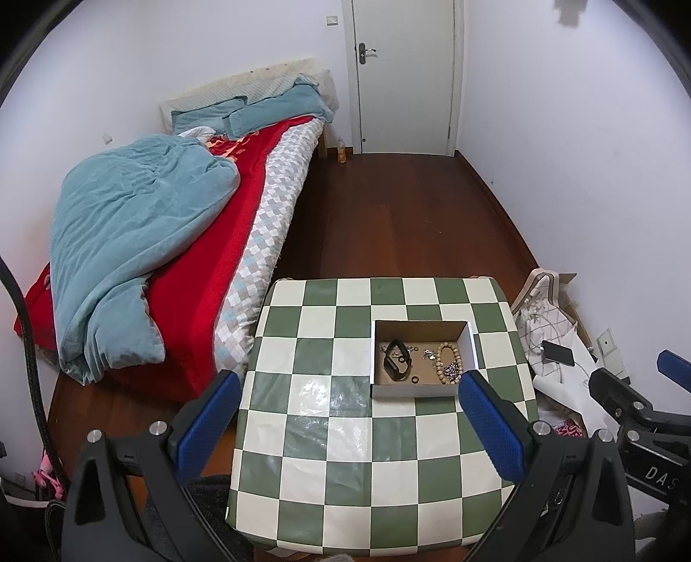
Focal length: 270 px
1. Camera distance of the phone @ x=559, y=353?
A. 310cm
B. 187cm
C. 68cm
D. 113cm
C
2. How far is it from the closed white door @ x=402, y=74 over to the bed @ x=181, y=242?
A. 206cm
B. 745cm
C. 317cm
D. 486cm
A
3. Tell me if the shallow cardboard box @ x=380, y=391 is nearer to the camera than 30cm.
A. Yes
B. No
B
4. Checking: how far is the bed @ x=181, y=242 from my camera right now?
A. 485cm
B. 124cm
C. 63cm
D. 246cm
C
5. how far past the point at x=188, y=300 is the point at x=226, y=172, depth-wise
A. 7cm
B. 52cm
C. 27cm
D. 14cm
C
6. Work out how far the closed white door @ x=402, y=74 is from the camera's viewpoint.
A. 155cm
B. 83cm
A
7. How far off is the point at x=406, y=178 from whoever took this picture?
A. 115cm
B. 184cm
B
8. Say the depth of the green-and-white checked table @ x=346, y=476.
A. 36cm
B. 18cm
A
